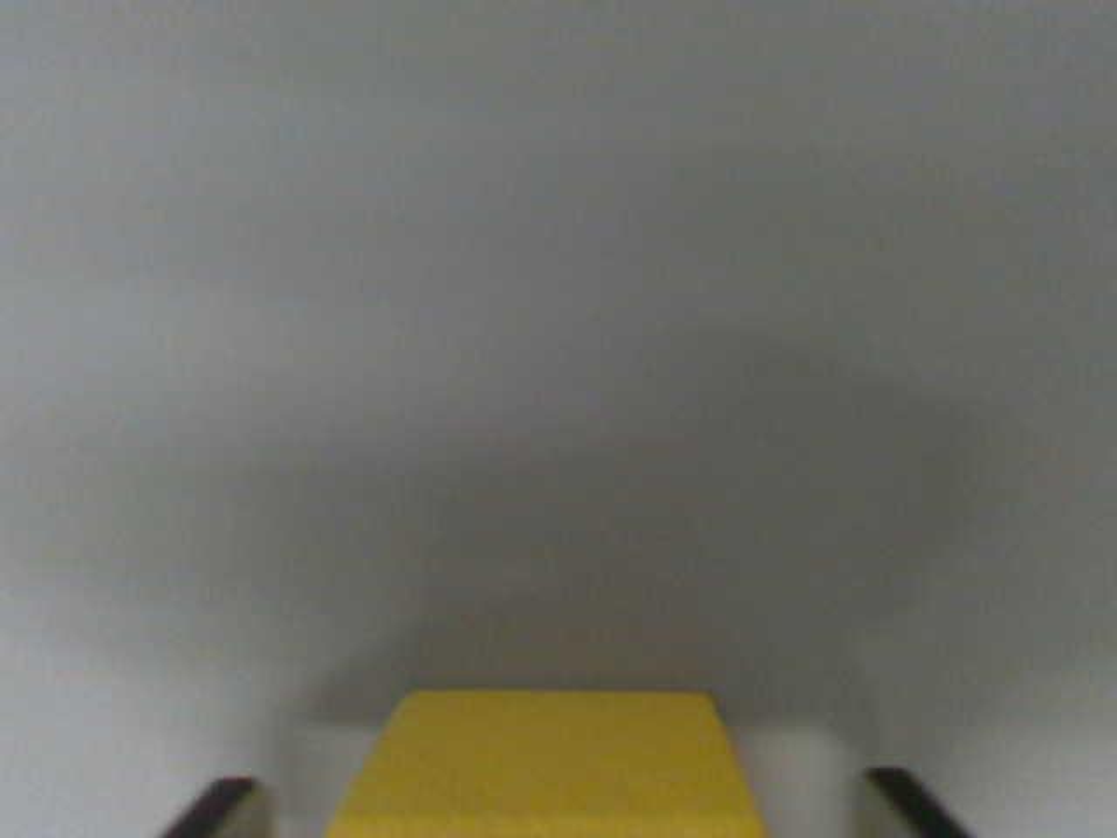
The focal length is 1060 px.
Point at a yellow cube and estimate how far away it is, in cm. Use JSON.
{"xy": [466, 763], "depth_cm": 11.8}
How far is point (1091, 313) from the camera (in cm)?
14.3
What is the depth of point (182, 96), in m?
0.142
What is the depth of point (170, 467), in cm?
14.5
